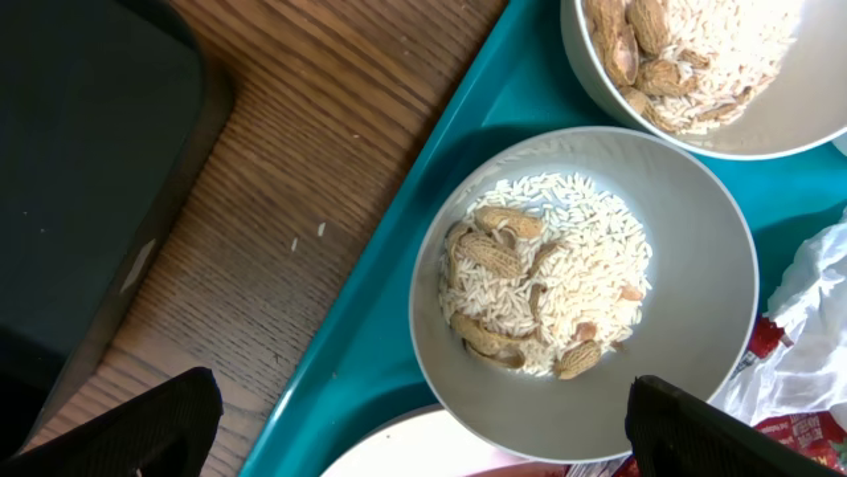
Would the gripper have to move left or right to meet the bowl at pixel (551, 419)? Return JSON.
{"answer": "right"}
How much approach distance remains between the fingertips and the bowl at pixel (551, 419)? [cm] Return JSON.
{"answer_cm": 5.2}
